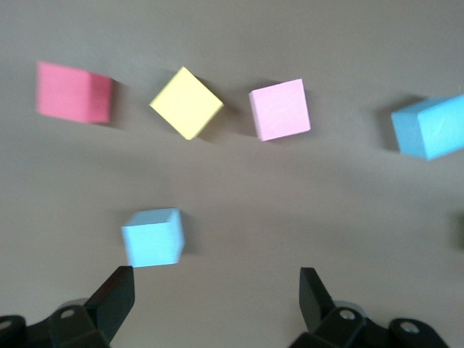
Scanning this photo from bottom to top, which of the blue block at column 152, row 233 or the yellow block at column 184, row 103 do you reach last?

The yellow block

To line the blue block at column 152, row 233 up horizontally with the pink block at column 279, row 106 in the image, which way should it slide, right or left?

Right

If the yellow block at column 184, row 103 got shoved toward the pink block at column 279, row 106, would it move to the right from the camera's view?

Yes

